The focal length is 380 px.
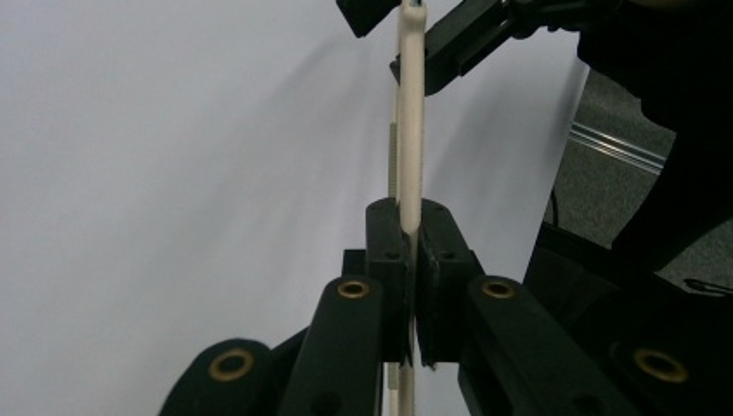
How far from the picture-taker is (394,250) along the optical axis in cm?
8.2

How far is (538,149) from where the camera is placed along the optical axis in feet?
0.92

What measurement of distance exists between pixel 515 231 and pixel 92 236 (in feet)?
0.85

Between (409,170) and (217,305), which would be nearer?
(409,170)

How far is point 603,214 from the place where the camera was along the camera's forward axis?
1.06 metres

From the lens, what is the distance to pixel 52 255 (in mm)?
212

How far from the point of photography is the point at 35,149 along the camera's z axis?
24.9 centimetres

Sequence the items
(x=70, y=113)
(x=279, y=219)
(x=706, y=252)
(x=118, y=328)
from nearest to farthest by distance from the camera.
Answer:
1. (x=118, y=328)
2. (x=279, y=219)
3. (x=70, y=113)
4. (x=706, y=252)

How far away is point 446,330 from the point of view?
0.08 meters

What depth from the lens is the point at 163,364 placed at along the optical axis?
18.7cm

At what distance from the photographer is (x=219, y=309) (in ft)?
0.67

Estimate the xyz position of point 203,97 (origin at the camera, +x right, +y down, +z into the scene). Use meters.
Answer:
(-0.125, -0.084, 0.287)

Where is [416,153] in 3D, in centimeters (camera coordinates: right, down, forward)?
(1.2, -1.2, 8.6)

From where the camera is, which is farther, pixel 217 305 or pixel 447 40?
pixel 217 305

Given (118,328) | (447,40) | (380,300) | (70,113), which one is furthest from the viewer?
(70,113)

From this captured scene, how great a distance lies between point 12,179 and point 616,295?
0.45 meters

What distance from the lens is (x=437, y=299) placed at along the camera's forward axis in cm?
7.9

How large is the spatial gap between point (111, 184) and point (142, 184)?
1.9cm

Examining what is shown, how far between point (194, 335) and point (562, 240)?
0.33 metres

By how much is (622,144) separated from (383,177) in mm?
1250

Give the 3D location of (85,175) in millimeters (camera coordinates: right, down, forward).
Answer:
(-182, -21, 242)

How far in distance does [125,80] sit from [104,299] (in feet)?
0.59

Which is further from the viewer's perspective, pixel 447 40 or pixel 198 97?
pixel 198 97
